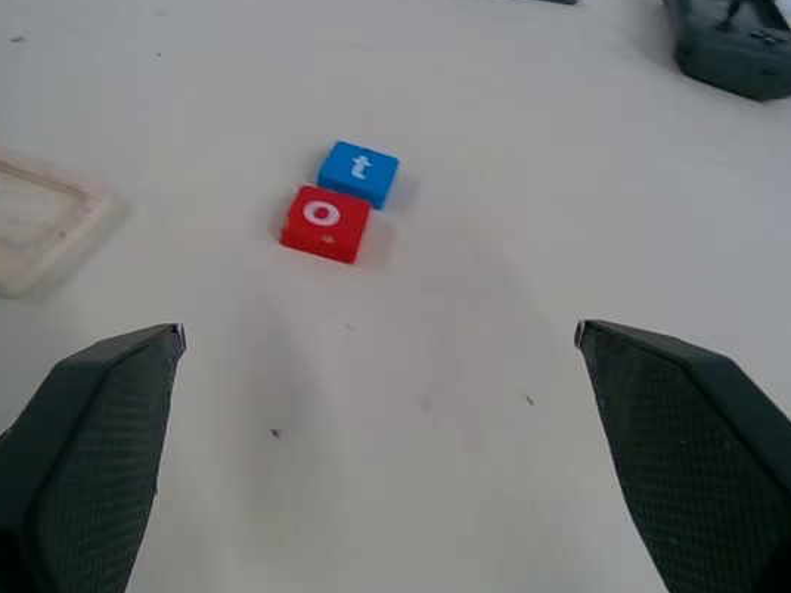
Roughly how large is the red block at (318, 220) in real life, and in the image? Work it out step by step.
True span ~ 3.0 cm
Edge pixels: (289, 212), (361, 233)
Span in pixels = sqrt((361 - 289)**2 + (233 - 212)**2) = 75 px
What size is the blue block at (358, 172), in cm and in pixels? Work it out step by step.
True span ~ 3.0 cm
Edge pixels: (327, 159), (390, 185)
Span in pixels = sqrt((390 - 327)**2 + (185 - 159)**2) = 68 px
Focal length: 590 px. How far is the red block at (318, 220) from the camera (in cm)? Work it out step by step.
Distance from the camera = focal length * true span / span in pixels = 590 * 3.0 / 75 = 23.6 cm
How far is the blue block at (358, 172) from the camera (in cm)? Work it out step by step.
Distance from the camera = focal length * true span / span in pixels = 590 * 3.0 / 68 = 26.0 cm
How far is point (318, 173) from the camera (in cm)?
27.5
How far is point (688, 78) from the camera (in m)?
0.414
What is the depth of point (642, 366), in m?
0.084
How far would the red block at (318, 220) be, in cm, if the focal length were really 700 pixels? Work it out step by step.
Distance from the camera = focal length * true span / span in pixels = 700 * 3.0 / 75 = 28.0 cm
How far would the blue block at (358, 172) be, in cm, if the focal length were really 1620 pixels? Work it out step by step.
Distance from the camera = focal length * true span / span in pixels = 1620 * 3.0 / 68 = 71.5 cm
